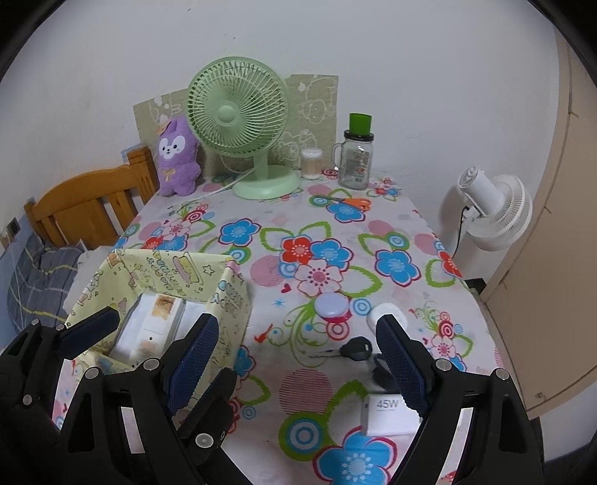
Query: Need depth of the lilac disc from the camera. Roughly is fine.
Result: The depth is 11 in.
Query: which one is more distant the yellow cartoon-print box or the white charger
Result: Farther: the yellow cartoon-print box
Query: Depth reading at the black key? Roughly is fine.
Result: Maybe 10 in.
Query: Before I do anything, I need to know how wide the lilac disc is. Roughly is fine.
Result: I'd say 2 in.
